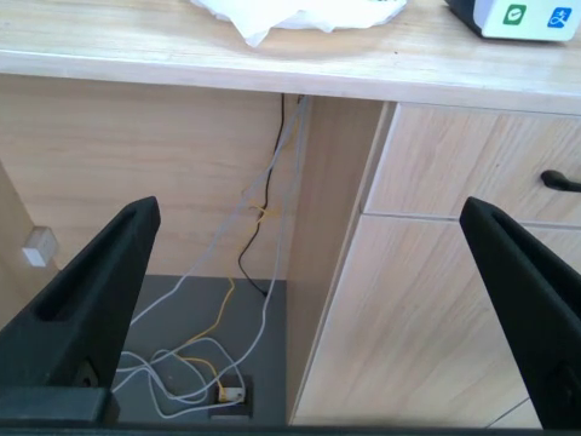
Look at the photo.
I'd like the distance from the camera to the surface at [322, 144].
roughly 26.8 inches

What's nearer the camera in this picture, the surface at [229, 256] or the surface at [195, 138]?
the surface at [195, 138]

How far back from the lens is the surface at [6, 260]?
roughly 39.4 inches

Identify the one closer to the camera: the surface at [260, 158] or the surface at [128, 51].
the surface at [128, 51]

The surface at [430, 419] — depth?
roughly 34.9 inches

